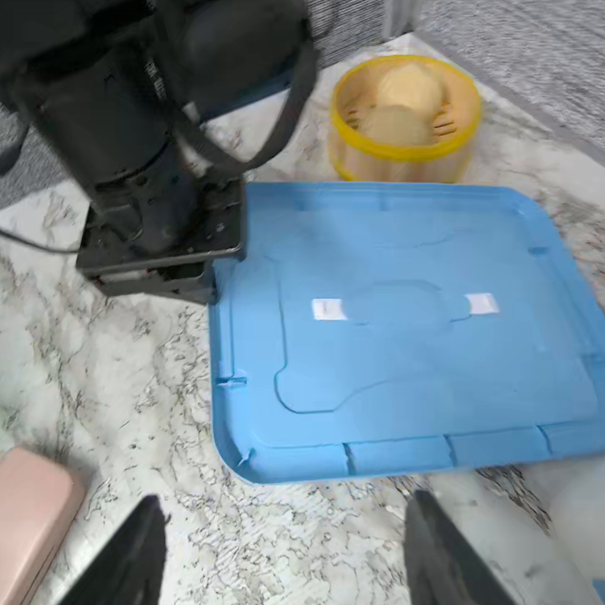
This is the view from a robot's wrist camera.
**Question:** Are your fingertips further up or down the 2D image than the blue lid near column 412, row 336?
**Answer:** down

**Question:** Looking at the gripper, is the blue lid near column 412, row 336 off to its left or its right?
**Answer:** right

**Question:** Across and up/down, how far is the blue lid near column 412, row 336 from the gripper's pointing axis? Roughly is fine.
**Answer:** 0.11 m to the right / 0.10 m down

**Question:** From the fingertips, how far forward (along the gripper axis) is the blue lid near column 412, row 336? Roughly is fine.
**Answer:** 0.22 m

